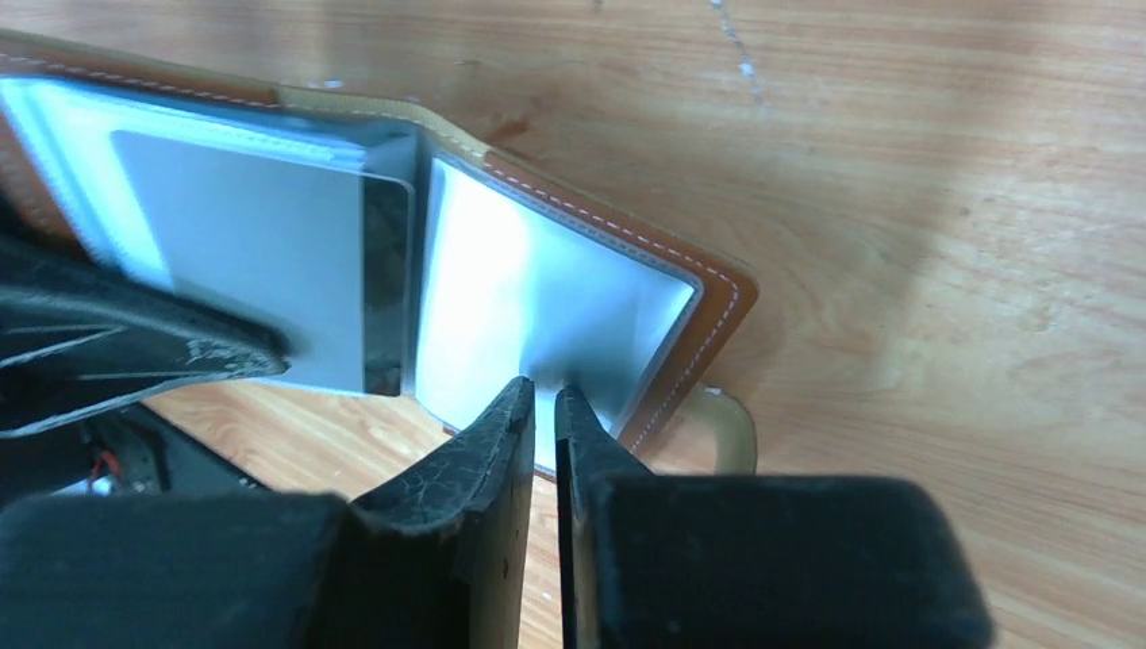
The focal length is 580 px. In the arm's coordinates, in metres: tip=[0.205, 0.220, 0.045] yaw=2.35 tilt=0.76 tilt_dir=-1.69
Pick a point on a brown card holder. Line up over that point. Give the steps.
Brown card holder: pixel (97, 70)
Going straight down, the gripper lands at: (544, 391)
Gap right in the image ~ -0.046 m
Gap up in the image ~ 0.074 m
Image right, in the arm's axes = (cos(yaw), sin(yaw)) = (cos(2.35), sin(2.35)) = (-0.703, 0.711)
Image up, in the arm's axes = (-sin(yaw), cos(yaw)) = (-0.711, -0.703)
Move = gap right * image right + gap up * image up = -0.046 * (-0.703, 0.711) + 0.074 * (-0.711, -0.703) = (-0.020, -0.085) m
Goal = tip + move = (0.205, 0.220) + (-0.020, -0.085) = (0.185, 0.135) m
Length of the move = sqrt((-0.020)**2 + (-0.085)**2) = 0.087 m
Lined up before the move (within 0.02 m)? 0.087 >= 0.02, so no
